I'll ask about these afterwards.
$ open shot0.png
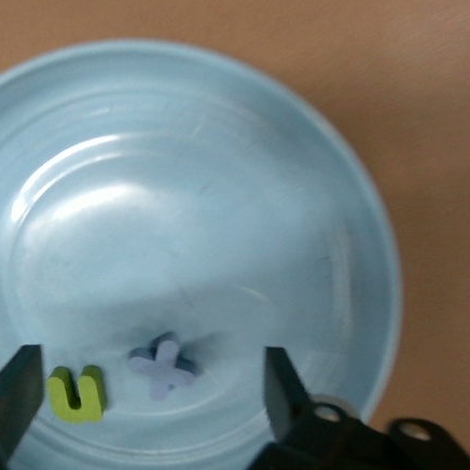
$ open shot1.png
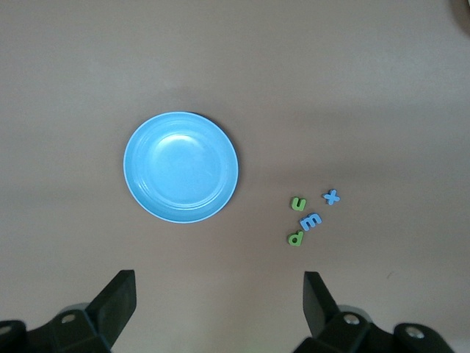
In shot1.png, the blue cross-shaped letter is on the right.
